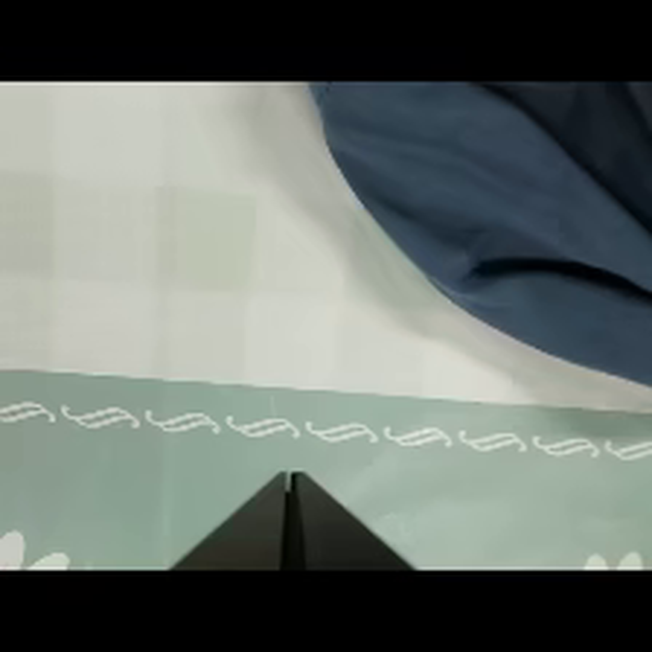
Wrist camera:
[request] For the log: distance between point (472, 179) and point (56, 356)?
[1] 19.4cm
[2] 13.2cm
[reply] [1]
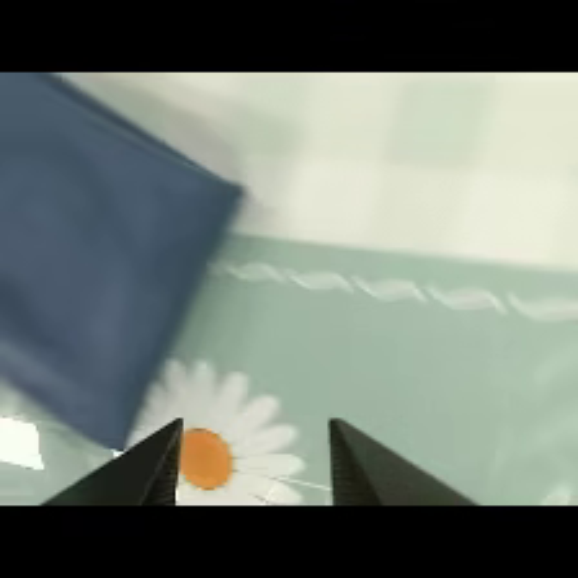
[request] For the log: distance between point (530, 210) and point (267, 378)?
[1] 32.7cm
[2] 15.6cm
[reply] [2]
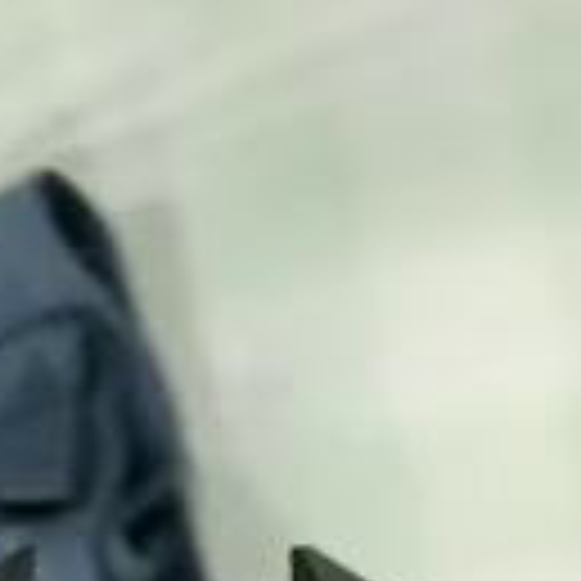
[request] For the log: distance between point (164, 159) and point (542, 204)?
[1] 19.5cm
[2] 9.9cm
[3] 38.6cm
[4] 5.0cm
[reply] [2]
